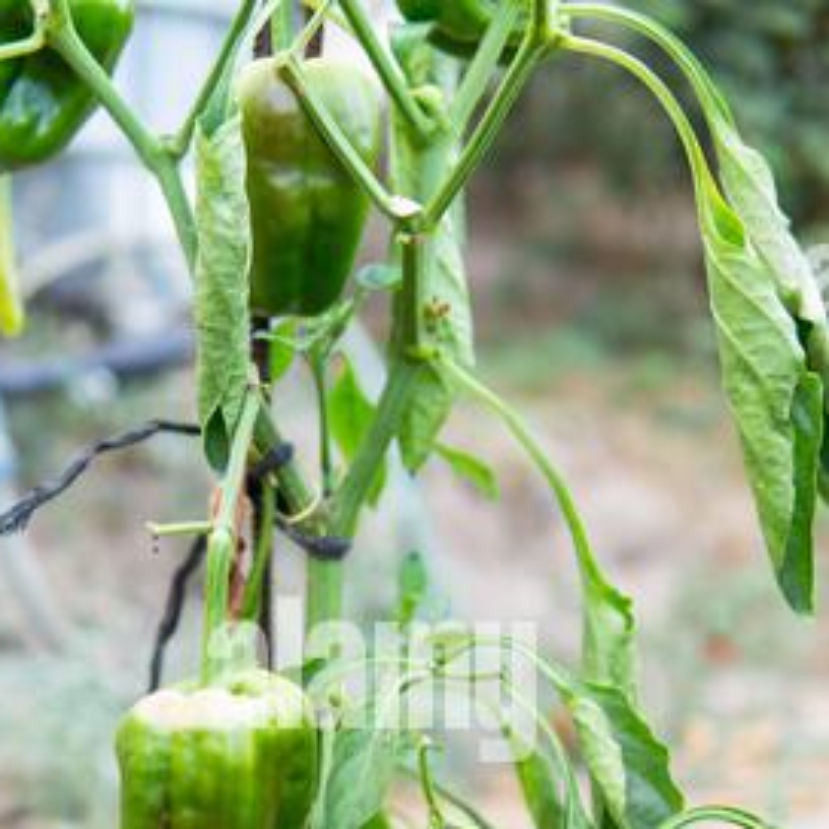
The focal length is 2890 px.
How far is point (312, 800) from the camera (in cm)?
86.9
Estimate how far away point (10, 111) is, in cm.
95.4
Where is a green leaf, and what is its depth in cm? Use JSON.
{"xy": [220, 284], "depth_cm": 83.7}
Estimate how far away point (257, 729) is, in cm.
83.1
